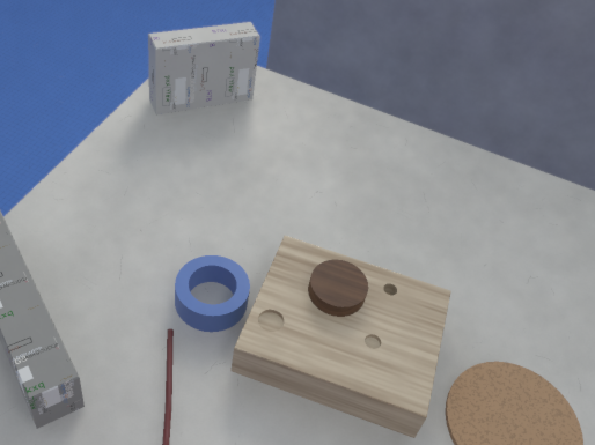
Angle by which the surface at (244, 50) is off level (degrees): 90
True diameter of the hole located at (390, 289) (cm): 0.9
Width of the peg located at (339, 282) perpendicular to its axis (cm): 3.8
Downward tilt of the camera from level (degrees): 48
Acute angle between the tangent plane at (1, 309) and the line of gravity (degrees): 90
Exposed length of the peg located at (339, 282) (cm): 1.1
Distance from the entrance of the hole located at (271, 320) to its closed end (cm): 0.3
